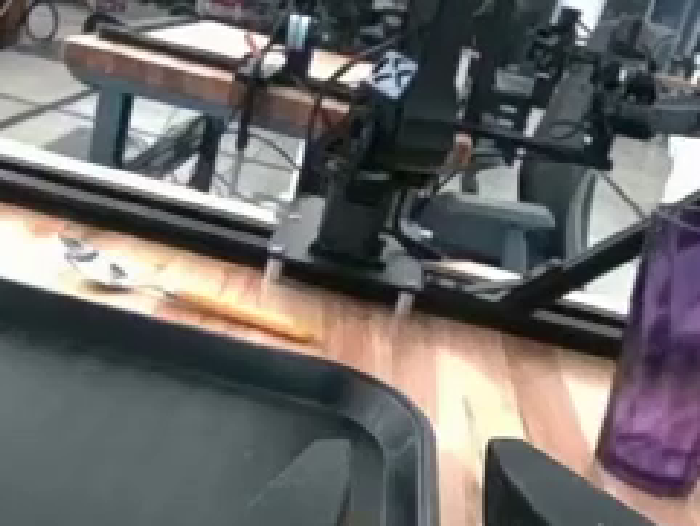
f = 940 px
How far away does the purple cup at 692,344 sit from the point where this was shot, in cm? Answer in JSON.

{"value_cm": 52.2}

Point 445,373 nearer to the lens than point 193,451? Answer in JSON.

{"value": false}

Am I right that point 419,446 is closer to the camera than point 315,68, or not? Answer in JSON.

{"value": true}

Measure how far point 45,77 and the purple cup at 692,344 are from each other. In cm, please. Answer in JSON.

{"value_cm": 501.8}

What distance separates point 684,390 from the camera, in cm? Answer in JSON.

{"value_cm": 53.1}

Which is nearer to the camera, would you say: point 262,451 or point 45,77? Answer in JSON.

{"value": "point 262,451"}

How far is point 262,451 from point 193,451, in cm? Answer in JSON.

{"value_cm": 3.7}

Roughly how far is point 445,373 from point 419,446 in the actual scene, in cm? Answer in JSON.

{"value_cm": 16.5}

